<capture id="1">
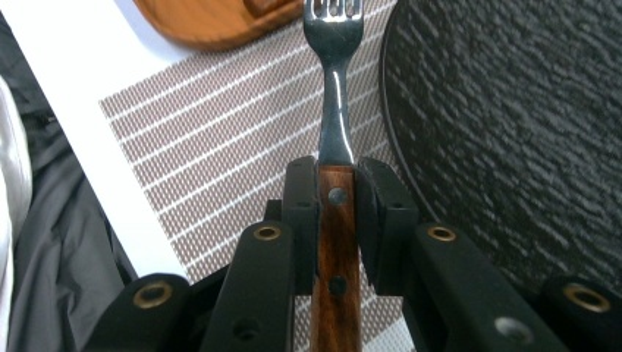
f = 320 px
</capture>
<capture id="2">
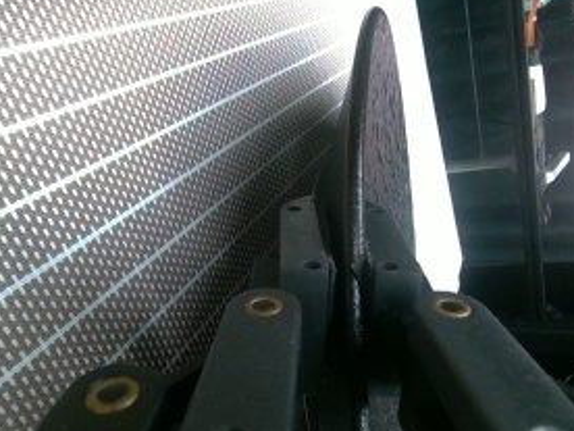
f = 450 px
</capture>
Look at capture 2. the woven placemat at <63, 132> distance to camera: 9 cm
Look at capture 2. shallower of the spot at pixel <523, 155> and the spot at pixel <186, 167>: the spot at pixel <186, 167>
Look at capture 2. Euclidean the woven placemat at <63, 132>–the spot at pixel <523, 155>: 119 cm
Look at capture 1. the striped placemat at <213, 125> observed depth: 15 cm
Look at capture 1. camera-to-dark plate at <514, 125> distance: 14 cm
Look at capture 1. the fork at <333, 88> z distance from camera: 11 cm
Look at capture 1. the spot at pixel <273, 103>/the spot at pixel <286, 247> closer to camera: the spot at pixel <286, 247>
